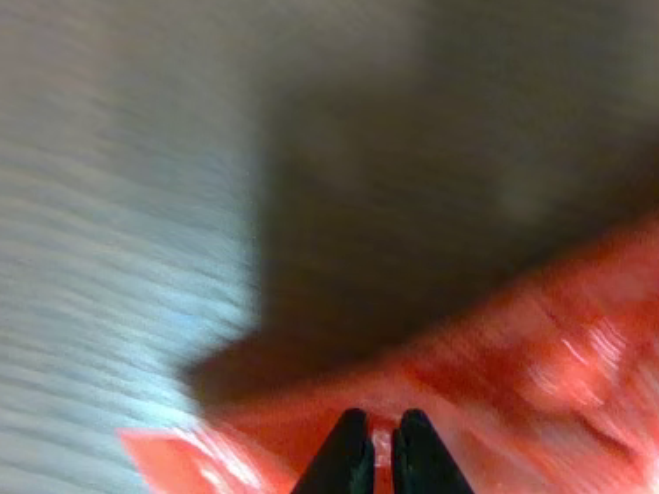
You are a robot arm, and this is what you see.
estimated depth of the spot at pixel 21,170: 123 mm
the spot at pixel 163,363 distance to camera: 129 mm
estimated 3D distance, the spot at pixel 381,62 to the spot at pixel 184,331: 71 mm
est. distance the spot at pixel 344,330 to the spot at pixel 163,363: 40 mm
